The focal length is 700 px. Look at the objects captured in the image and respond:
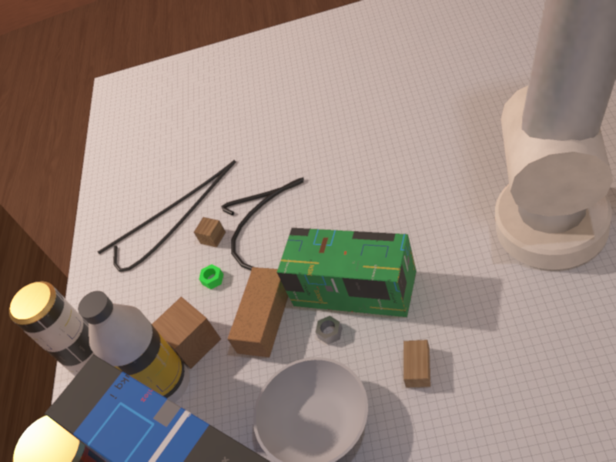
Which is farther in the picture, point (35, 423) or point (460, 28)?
point (460, 28)

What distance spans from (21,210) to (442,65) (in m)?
1.701

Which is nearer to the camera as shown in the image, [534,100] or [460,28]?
[534,100]

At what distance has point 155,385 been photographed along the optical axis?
2.428ft

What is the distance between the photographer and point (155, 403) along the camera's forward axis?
0.544 metres

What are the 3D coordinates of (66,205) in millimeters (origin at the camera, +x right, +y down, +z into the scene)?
(-769, -80, 2230)

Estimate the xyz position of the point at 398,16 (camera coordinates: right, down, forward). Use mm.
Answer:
(142, -338, 1103)

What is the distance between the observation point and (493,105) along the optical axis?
3.061 ft

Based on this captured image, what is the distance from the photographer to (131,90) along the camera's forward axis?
116.0cm

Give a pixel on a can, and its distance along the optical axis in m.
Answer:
(52, 324), 0.741 m

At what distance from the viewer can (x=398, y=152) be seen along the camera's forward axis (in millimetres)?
924

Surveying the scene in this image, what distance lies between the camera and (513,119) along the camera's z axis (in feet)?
2.281

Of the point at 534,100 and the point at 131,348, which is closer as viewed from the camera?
the point at 534,100

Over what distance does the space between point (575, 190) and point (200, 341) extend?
1.399 feet

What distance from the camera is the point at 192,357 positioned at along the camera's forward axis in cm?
78.9

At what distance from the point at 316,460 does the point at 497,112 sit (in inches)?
20.15

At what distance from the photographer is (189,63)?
1166mm

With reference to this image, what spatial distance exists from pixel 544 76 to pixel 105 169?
2.234ft
